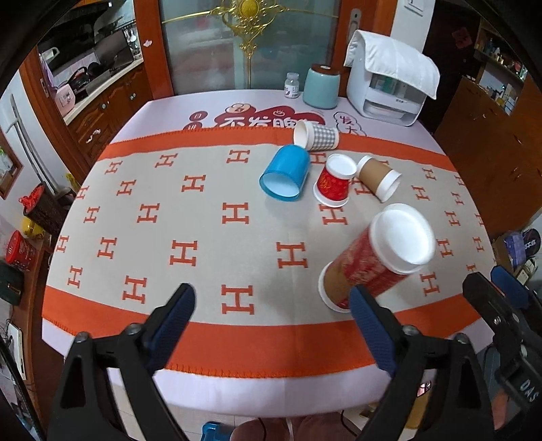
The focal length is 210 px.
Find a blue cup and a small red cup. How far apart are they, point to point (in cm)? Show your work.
Blue cup: pixel (286, 175), depth: about 33.5 cm
Small red cup: pixel (334, 185), depth: about 34.4 cm
Difference in the image plane: about 8.5 cm
Depth difference = 34.4 - 33.5 = 0.9 cm
Distance = sqrt(difference in the image plane^2 + depth difference^2) = sqrt(8.5^2 + 0.9^2) = 8.5 cm
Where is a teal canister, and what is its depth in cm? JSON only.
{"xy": [321, 87], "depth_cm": 51.5}
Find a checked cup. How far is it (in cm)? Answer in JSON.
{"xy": [317, 136], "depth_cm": 40.9}
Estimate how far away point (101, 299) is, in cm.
26.9
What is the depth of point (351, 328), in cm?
27.3
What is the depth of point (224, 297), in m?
0.29
